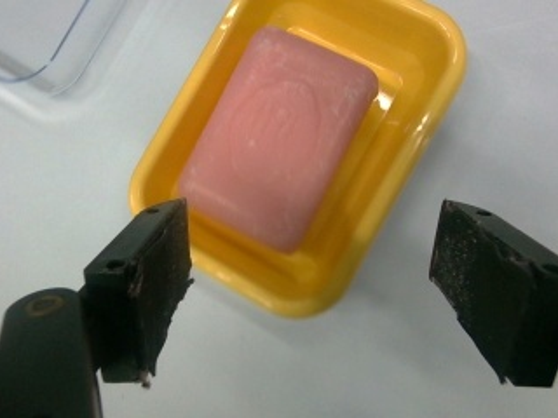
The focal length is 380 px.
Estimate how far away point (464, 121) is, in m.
0.170
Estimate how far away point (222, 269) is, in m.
0.143
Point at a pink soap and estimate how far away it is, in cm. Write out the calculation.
Pixel: (300, 91)
Opposite edges: (232, 226), (322, 47)
Size in pixels = √((322 − 232)² + (226 − 47)²) = 200 px
Actual size ≈ 7.4 cm
Depth = focal length × actual size / size in pixels = 380 × 7.4 / 200 = 14.1 cm
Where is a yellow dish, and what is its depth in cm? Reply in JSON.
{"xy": [394, 35], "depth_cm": 15.2}
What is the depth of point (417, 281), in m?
0.168
